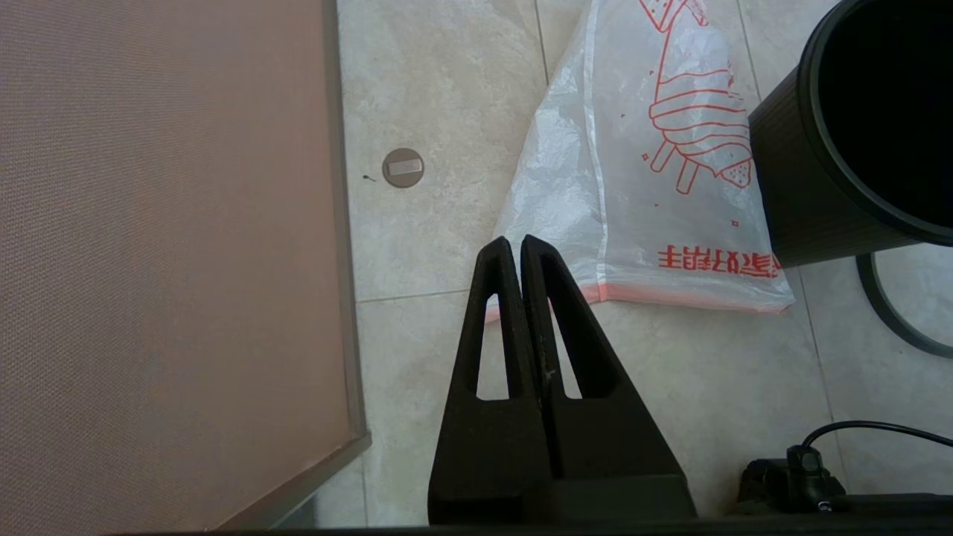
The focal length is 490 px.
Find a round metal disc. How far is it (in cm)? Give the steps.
Pixel: (402, 168)
Edge pixels: (382, 167), (424, 167)
Apparent span = 424 - 382 = 42 px
True span ~ 5.9 cm
Depth = focal length * true span / apparent span = 490 * 5.9 / 42 = 68.8 cm
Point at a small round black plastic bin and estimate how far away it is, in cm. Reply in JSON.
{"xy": [852, 123], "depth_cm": 60.3}
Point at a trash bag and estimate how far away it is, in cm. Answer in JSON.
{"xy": [633, 192], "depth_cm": 57.7}
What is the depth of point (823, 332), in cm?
64.2
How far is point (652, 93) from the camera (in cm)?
52.3
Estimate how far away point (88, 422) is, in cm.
23.8
